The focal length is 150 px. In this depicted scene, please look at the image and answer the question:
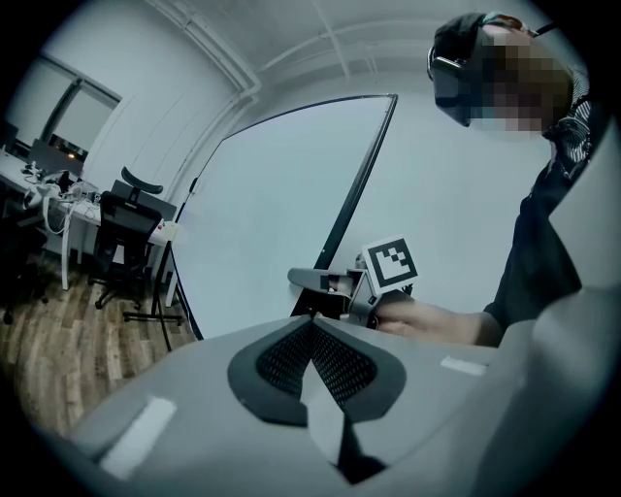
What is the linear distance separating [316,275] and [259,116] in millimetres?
2655

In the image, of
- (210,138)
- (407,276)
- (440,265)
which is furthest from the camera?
(210,138)

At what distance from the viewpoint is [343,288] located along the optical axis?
190 millimetres

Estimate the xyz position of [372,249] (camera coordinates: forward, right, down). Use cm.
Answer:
(17.4, 7.3, 0.3)

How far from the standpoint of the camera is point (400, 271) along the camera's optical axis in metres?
0.16

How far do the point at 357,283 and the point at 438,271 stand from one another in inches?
22.43

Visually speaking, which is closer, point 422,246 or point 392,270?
point 392,270

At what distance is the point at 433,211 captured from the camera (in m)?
0.56

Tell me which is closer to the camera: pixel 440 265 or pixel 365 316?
pixel 365 316

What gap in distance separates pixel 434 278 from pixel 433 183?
46.0cm

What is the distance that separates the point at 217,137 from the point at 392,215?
7.425 ft

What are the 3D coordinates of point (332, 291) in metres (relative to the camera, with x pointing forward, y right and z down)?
(0.195, 0.026, 0.061)

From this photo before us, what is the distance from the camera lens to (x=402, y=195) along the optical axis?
25.05 inches

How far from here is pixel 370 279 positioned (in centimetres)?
16.7

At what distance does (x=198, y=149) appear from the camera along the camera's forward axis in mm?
1363

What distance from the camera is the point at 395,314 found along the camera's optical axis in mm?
157

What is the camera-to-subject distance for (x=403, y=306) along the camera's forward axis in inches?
6.19
